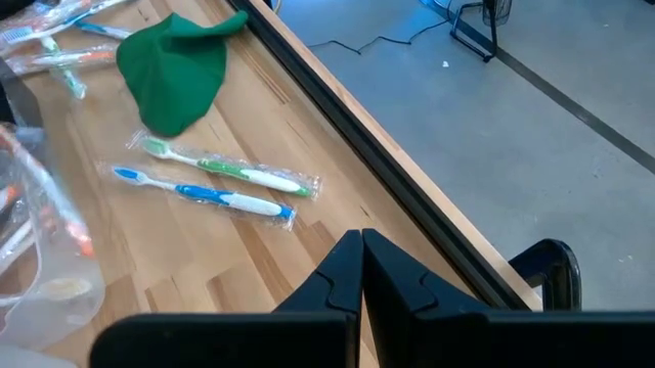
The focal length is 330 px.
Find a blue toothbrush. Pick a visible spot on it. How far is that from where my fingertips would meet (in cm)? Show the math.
Where the fingertips would meet: at (365, 239), depth: about 10.9 cm
Blue toothbrush: at (226, 198), depth: about 31.1 cm
Forward = object depth - fingertip depth = 31.1 - 10.9 = 20.2 cm
Right of the fingertips: about -11.2 cm
Down from the fingertips: about -0.4 cm
Straight-line distance = sqrt(forward^2 + right^2 + down^2) = sqrt(20.2^2 + (-11.2)^2 + (-0.4)^2) = 23.1 cm
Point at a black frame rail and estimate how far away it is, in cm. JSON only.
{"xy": [492, 289], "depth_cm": 26.2}
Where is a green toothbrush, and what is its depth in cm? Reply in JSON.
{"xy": [156, 146], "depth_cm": 34.8}
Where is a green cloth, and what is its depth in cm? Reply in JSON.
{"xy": [171, 56], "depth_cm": 36.1}
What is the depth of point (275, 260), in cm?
29.0
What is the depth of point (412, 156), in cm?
139.0
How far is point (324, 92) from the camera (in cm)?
37.6
